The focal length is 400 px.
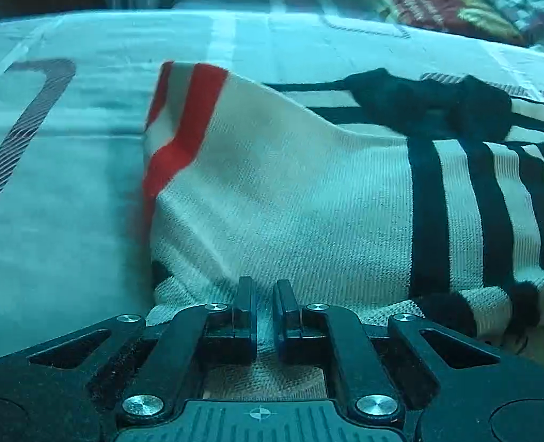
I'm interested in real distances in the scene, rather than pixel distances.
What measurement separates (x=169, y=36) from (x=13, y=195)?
239 mm

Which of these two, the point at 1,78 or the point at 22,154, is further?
the point at 1,78

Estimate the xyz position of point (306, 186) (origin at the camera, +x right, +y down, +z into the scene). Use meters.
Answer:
(0.017, -0.018, 0.202)

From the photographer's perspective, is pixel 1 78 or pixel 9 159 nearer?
pixel 9 159

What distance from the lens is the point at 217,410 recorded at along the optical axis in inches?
2.45

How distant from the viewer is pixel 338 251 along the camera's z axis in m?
0.167

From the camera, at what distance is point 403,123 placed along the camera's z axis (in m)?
0.267

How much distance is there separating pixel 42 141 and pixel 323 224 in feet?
0.671

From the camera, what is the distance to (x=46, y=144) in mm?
242

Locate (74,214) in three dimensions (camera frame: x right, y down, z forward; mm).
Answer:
(-110, -3, 203)

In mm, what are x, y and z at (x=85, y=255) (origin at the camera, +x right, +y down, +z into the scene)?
(-95, 19, 186)

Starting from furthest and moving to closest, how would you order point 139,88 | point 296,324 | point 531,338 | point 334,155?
point 139,88 → point 334,155 → point 531,338 → point 296,324

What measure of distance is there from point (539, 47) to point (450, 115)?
127.1 centimetres

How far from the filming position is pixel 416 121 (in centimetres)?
27.2

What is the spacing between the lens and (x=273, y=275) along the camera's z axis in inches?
6.14

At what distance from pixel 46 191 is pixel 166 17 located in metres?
0.284

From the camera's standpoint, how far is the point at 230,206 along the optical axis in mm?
186

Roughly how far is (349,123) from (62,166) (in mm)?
194

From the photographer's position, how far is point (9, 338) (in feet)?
0.486

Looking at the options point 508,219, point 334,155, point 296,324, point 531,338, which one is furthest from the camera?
point 334,155

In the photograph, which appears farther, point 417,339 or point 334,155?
point 334,155

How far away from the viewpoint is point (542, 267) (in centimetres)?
16.5

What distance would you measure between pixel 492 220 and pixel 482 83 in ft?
0.663
